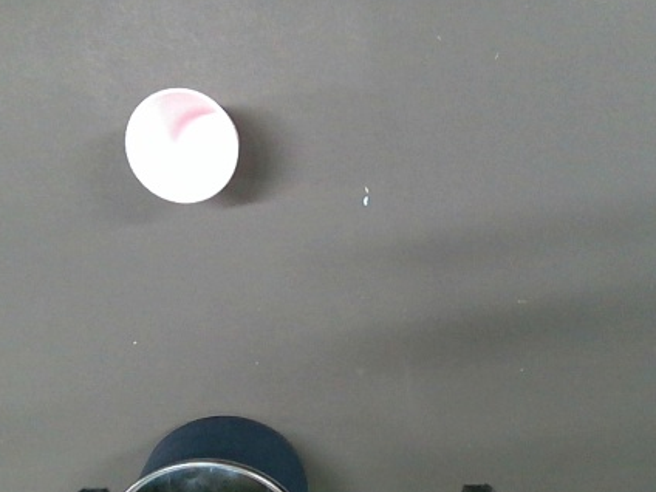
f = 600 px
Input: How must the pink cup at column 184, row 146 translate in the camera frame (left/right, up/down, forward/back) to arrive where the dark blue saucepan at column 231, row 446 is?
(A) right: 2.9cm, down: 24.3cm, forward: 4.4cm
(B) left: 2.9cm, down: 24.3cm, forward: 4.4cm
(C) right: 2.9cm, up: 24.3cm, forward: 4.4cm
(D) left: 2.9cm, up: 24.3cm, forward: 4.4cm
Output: (A) right: 2.9cm, down: 24.3cm, forward: 4.4cm
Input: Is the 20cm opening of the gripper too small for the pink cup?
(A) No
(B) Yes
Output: (A) No
